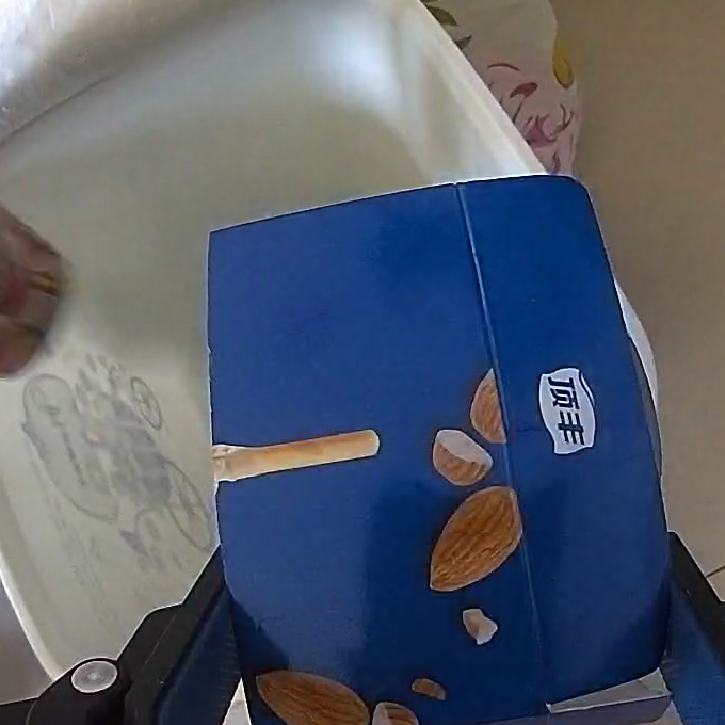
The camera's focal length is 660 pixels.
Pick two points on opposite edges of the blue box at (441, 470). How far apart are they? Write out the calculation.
Actual span ≈ 7.1 cm
Opposite edges: (217, 500), (656, 443)
Apparent span = √((656 − 217)² + (500 − 443)²) = 443 px
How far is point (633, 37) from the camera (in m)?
0.51
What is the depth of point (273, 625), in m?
0.09
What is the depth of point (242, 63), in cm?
22.9
